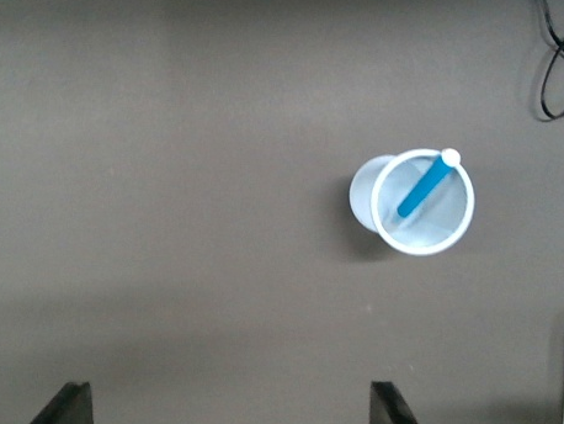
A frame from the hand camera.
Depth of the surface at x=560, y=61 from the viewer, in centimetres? 51 cm.
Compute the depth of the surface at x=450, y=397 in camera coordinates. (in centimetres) 55 cm.
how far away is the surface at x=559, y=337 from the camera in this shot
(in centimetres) 55 cm.
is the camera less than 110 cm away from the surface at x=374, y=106 Yes.
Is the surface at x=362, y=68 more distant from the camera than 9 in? Yes.
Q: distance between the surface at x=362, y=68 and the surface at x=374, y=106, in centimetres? 4 cm.
